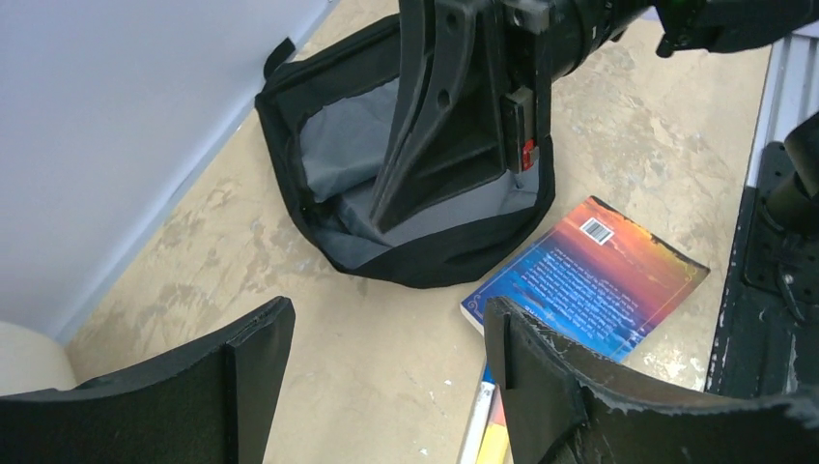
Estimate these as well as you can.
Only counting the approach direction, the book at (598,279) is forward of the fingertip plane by 176 mm.
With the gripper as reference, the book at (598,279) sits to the right.
